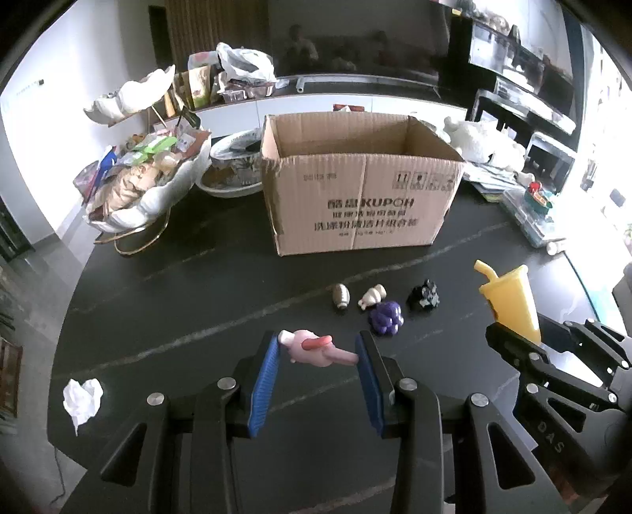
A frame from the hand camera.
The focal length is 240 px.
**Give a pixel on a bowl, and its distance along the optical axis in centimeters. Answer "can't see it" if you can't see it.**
(x=231, y=166), 39.0 cm

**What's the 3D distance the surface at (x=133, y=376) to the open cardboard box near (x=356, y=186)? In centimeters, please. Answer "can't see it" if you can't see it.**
Best guess: 36.1 cm.

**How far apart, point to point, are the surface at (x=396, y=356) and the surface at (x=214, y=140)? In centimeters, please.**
The distance is about 150.4 cm.

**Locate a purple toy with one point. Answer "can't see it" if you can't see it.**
(x=385, y=318)

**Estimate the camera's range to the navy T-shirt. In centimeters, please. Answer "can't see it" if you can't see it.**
can't see it

